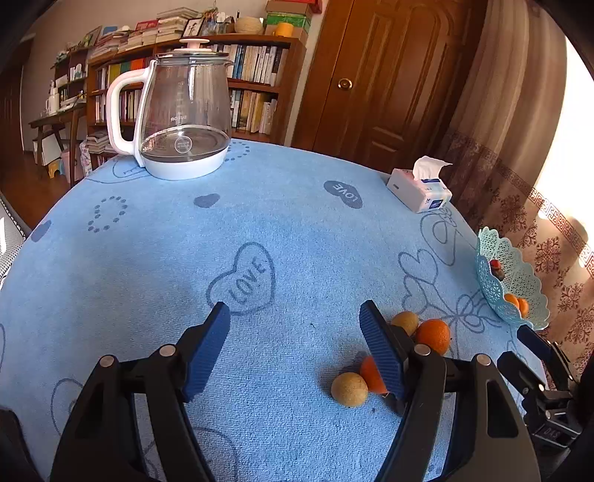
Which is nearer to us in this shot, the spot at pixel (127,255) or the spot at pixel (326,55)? spot at pixel (127,255)
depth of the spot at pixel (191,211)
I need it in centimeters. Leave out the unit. 24.1
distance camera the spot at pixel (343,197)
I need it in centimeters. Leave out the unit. 34.5
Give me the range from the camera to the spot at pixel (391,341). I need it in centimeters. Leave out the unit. 7.9
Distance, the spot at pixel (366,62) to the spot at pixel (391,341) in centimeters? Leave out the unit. 129.3
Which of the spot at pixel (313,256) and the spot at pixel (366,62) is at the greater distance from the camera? spot at pixel (366,62)
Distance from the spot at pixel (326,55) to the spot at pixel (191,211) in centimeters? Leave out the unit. 117.0
